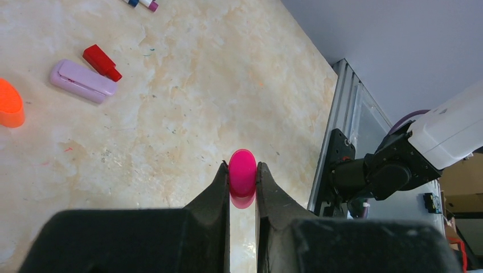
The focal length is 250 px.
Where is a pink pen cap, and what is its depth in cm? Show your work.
Position in the image: (79, 81)
Edges: (77, 94), (89, 69)
Size in the image = √((89 − 77)² + (94 − 69)²) = 28 px
Actual size ≈ 2.2 cm
Distance from the camera = focal length × actual size / size in the image = 250 × 2.2 / 28 = 19.6 cm
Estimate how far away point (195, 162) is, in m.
0.262
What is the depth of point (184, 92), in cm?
27.5
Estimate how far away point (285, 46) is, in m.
0.436
